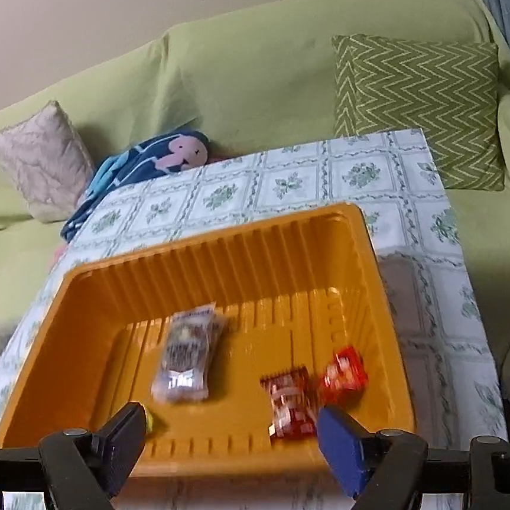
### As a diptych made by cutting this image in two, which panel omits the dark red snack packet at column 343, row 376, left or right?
left

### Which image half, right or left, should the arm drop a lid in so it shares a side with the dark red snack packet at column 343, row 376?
right

